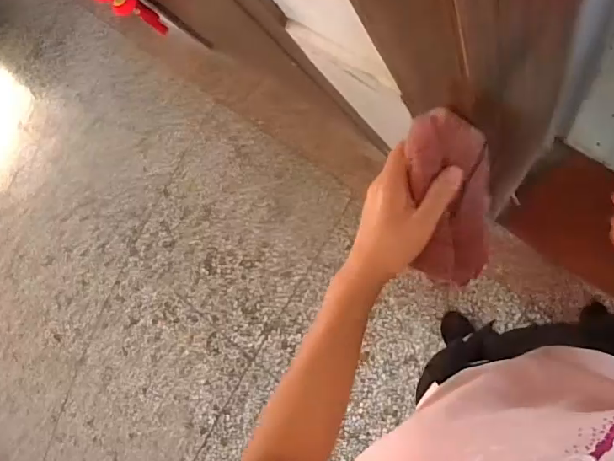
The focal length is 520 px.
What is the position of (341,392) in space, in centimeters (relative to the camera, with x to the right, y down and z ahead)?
(2.5, 14.2, 44.2)

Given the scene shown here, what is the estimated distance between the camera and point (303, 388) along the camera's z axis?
425 mm

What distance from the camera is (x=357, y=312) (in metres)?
0.430

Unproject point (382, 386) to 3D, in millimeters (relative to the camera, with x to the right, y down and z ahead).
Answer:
(209, 466, 1491)

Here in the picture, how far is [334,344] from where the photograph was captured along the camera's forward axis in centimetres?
42.4

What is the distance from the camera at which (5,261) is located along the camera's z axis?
7.200 ft

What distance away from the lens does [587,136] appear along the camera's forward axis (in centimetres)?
132.9

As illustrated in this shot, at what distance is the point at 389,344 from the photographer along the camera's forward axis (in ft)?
4.900

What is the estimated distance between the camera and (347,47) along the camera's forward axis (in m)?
0.543

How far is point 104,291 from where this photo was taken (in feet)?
6.148

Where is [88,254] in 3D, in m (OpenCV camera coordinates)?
(-0.874, 0.106, 1.936)

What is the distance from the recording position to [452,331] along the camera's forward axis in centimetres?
142.7
